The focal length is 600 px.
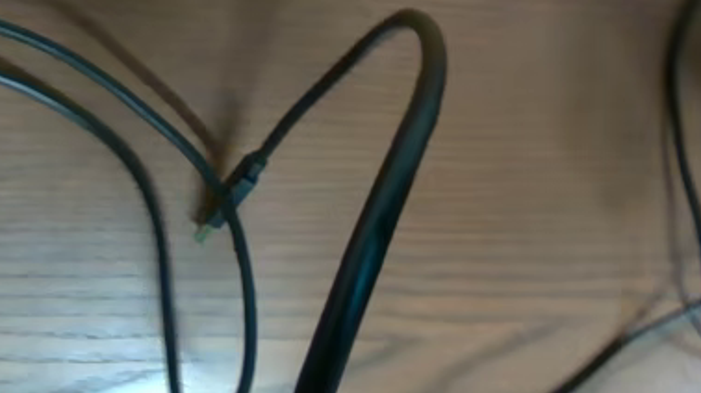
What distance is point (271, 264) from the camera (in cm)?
25.1

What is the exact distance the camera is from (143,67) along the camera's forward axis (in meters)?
0.22

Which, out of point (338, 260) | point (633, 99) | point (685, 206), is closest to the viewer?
point (338, 260)

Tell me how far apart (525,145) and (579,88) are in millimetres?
39

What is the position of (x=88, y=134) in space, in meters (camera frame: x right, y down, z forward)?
(-0.099, -0.024, 0.218)

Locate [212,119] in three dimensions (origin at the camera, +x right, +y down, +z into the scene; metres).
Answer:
(-0.055, -0.030, 0.237)

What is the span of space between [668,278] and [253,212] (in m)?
0.23

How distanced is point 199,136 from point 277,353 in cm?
9.8

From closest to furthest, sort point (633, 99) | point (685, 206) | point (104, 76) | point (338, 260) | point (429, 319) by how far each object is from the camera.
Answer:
point (104, 76)
point (338, 260)
point (429, 319)
point (633, 99)
point (685, 206)

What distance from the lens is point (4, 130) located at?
0.676 feet

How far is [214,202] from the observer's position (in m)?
0.24

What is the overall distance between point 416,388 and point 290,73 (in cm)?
15.6

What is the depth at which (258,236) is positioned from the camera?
0.813ft

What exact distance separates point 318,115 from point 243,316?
89mm

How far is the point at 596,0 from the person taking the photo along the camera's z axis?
30.4 cm

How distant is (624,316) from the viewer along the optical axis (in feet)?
1.08

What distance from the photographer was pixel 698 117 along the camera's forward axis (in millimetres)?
337

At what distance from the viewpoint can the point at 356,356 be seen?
0.27 meters

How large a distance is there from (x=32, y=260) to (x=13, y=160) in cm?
3.8

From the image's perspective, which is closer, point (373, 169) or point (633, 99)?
point (373, 169)

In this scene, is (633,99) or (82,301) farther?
(633,99)

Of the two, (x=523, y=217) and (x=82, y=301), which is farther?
(x=523, y=217)

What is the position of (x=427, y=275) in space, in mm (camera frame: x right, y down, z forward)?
(34, 37, 282)
